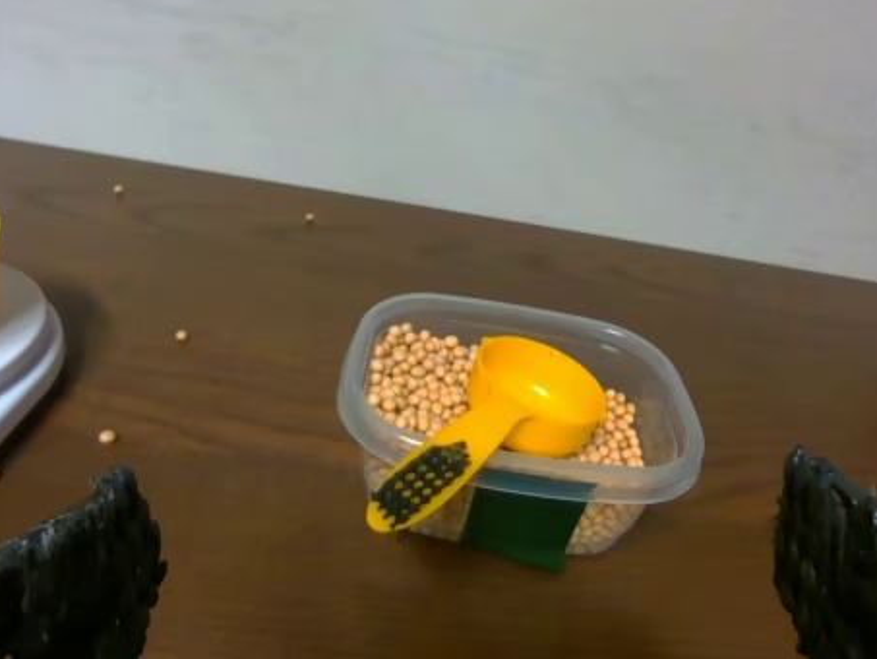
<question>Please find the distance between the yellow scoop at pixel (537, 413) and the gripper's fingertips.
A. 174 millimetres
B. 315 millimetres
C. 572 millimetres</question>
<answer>A</answer>
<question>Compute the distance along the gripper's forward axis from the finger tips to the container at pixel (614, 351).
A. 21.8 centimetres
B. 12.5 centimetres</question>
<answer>A</answer>
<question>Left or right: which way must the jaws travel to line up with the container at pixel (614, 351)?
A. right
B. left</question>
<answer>A</answer>
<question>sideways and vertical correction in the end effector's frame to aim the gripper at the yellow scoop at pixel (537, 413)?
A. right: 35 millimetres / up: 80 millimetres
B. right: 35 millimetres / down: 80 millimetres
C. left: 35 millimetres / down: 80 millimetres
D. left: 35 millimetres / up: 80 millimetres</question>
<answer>B</answer>
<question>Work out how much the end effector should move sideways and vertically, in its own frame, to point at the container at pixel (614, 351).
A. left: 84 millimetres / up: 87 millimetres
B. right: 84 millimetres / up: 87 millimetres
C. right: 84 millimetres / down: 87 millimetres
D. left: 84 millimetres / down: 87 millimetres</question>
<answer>C</answer>
